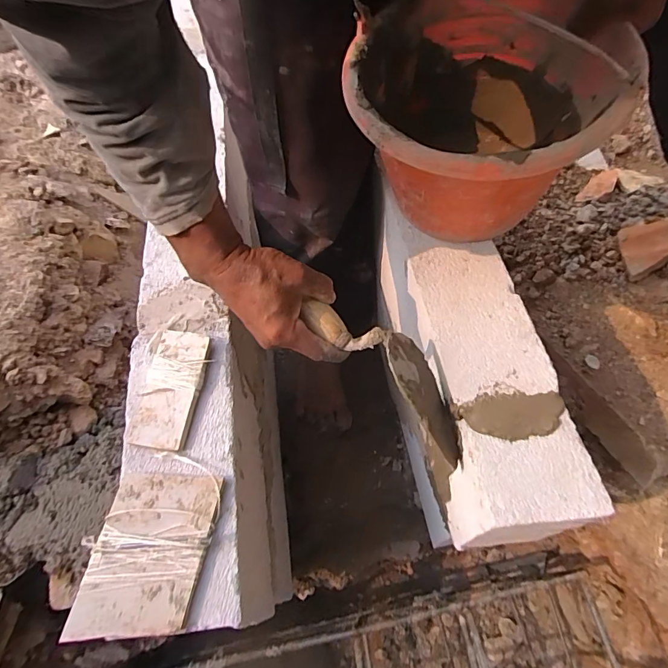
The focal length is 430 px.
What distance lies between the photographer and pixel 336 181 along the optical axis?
1.678 feet

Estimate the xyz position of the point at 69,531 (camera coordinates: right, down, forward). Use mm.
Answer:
(-352, 263, 576)

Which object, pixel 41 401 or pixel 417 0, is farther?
pixel 41 401

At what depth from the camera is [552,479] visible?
358 mm

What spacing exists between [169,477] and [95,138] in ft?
0.858

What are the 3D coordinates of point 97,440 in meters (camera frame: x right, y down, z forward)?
(-0.370, 0.167, 0.679)

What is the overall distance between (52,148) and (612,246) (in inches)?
44.53

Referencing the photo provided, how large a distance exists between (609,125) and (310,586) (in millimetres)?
827

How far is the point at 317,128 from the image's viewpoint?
1.496 feet

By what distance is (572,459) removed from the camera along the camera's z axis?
365 mm

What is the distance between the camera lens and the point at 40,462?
25.12 inches

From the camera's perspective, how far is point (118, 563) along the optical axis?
1.073ft

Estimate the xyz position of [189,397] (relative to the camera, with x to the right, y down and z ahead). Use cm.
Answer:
(-13.2, 5.8, 39.6)

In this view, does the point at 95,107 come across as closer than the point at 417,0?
Yes

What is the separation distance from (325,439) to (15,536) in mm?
465

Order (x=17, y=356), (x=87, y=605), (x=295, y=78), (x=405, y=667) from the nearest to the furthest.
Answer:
(x=87, y=605), (x=295, y=78), (x=17, y=356), (x=405, y=667)

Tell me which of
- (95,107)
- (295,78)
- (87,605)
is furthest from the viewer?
(295,78)

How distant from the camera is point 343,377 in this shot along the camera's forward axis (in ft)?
2.700

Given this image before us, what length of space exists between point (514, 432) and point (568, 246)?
46.7 centimetres

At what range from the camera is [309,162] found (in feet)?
1.589

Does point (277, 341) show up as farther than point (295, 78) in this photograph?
No

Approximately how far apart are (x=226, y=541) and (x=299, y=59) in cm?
42.7

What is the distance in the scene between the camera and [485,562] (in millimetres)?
1135
